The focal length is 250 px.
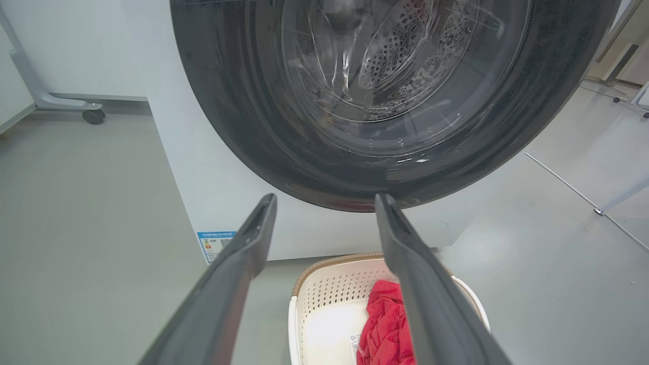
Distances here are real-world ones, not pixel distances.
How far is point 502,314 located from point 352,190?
53.4cm

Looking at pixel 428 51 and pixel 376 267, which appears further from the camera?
pixel 376 267

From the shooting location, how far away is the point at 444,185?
0.41 m

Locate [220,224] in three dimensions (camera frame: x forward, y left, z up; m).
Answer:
(0.439, 0.188, -0.055)

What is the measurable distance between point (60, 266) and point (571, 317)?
1.22 metres

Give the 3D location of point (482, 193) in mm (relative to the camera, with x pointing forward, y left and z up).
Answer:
(505, -325, 0)

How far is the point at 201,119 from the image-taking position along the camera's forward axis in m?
0.30

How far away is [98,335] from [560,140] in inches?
89.59

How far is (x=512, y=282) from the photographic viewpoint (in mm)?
663

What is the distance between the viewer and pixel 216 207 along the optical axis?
1.344ft

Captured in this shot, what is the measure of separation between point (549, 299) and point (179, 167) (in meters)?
0.92

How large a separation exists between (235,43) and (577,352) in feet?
3.00

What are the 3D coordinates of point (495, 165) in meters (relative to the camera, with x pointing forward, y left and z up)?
(0.405, -0.284, 0.047)

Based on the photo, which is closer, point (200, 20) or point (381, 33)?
point (200, 20)

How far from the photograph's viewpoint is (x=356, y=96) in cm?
34.9

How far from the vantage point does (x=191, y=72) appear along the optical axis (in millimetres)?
247

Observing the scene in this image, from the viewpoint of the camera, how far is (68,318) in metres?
0.42

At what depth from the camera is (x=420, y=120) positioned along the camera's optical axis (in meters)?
0.38

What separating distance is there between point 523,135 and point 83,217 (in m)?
0.94

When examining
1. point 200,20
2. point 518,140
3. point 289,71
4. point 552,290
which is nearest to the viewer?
point 200,20

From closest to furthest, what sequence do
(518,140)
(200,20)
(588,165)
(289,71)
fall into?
(200,20) < (289,71) < (518,140) < (588,165)

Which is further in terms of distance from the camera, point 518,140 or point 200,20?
point 518,140

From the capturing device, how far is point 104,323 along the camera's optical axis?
430 mm
